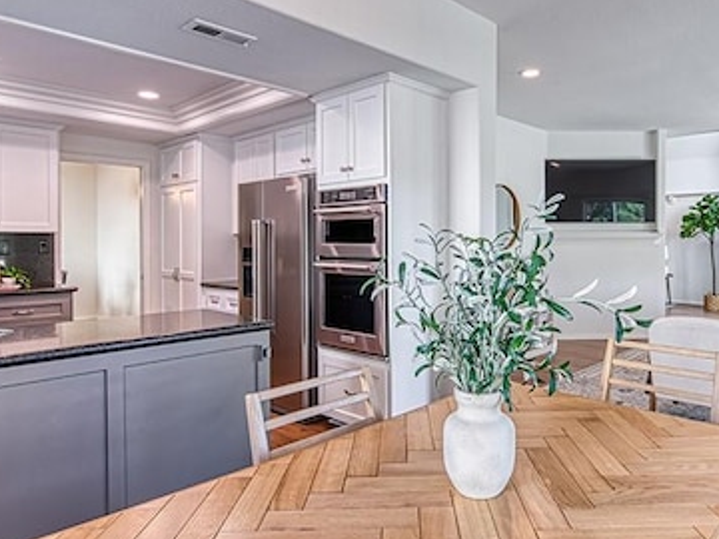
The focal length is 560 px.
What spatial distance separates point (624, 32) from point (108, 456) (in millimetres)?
3930

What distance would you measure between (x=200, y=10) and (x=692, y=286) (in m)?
10.7

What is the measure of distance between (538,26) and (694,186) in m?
7.85

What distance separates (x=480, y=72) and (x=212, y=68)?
1.62 meters

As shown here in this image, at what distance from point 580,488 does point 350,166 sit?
8.88 feet

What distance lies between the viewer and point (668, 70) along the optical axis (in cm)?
459

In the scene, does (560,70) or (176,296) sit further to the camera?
(176,296)

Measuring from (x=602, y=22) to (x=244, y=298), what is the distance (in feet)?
11.2

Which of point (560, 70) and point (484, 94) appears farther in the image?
point (560, 70)

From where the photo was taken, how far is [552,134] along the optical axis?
7.25 meters

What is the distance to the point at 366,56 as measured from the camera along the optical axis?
2.97 meters

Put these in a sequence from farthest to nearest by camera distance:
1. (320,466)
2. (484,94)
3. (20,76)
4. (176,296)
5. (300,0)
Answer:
1. (176,296)
2. (20,76)
3. (484,94)
4. (300,0)
5. (320,466)

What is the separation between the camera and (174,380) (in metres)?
2.36

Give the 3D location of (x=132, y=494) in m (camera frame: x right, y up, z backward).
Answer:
(-0.85, -0.85, -2.24)

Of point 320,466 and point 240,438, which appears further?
point 240,438

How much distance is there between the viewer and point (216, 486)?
4.23 ft

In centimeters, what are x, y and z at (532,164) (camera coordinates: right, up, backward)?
(221, 134, -699)

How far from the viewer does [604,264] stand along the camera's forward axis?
7.22 metres

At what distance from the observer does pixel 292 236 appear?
4237mm

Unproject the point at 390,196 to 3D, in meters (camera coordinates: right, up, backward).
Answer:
(0.20, 0.44, -3.39)

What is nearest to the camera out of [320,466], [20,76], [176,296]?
[320,466]

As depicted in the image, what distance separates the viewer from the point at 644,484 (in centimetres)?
125

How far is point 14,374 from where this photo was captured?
1.95 meters
